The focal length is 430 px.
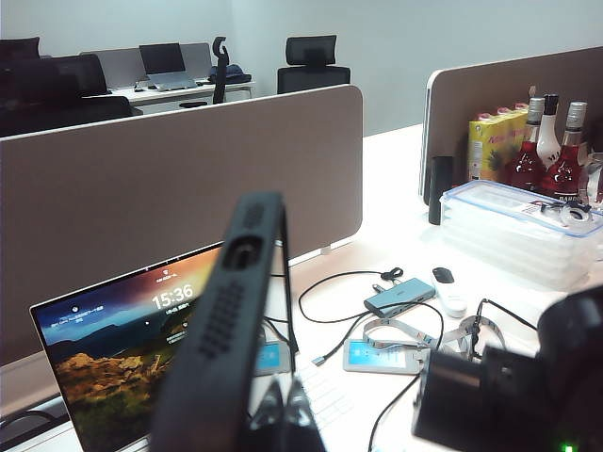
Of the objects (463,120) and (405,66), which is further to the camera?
(405,66)

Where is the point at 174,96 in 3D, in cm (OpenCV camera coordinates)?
(-120.7, -117.1, 385.0)

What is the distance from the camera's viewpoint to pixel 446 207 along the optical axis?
905 mm

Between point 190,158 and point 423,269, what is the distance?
0.492 metres

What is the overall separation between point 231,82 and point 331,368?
13.357ft

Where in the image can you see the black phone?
(227, 321)

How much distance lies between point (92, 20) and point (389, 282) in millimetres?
4616

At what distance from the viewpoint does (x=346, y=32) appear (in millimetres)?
3185

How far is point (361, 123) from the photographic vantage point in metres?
0.868

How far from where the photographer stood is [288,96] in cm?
75.1

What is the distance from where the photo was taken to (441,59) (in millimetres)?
2557

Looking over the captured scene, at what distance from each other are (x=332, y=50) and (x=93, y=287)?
7.557 feet

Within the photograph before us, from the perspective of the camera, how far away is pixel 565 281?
2.483 ft

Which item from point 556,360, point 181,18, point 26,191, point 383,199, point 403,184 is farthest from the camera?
point 181,18

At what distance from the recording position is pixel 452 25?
2437 millimetres

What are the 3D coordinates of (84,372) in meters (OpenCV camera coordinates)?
(-0.261, 0.169, 0.499)

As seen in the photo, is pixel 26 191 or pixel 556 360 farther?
pixel 26 191

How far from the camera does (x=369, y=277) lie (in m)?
0.843
